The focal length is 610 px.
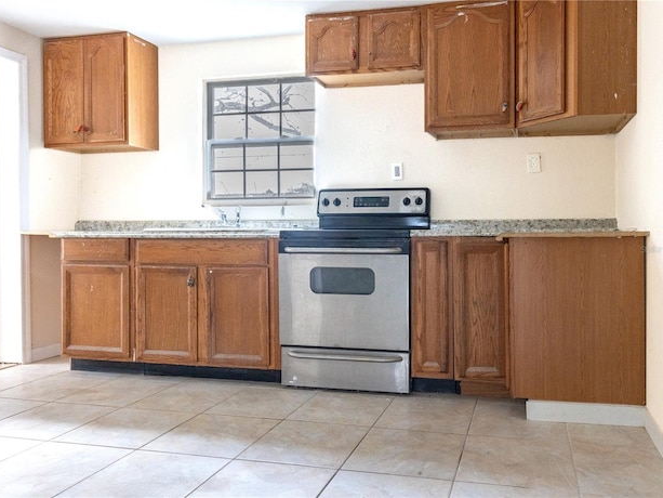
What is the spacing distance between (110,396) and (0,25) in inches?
96.3

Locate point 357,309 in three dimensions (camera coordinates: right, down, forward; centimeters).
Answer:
(14, 31, 320)

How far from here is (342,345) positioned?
322cm

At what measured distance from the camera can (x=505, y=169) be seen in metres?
3.59

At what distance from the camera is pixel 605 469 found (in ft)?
6.89

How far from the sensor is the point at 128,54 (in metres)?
3.95

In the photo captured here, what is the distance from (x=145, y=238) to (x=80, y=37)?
1539 millimetres

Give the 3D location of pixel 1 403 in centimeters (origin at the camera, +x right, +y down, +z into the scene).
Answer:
(-162, 75, 301)

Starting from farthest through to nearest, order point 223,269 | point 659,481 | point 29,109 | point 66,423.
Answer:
point 29,109 > point 223,269 > point 66,423 > point 659,481

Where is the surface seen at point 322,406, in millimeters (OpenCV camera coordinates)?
(-41, 751, 2922)

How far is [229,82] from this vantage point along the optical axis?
414 centimetres

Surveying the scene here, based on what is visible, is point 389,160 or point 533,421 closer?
point 533,421

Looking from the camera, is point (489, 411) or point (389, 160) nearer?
point (489, 411)

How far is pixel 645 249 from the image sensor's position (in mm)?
2524

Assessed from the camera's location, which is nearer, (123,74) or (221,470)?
(221,470)

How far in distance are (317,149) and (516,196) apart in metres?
1.27

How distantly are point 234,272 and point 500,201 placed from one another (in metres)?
1.60

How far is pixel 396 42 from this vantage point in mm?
3465

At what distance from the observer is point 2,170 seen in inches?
157

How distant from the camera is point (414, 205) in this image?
3640 mm

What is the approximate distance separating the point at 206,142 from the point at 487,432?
8.82 ft

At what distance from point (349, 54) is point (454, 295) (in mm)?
1510

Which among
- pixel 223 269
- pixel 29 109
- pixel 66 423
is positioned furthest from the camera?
pixel 29 109
